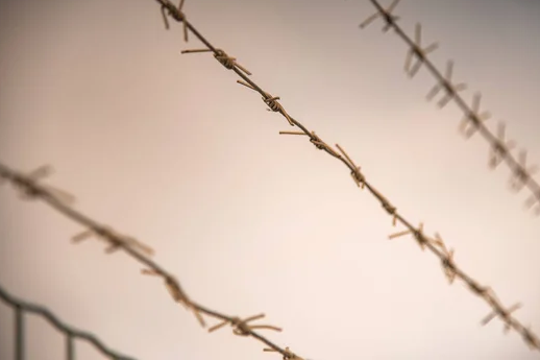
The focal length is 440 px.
The z-distance from the camera to the twisted wire knot at (446, 259) is 11in.
Relative to the camera, the wire barb at (243, 326) sits at a depth of 8in.
Between the wire barb at (243, 326) and the twisted wire knot at (446, 259), the distance is 6in.
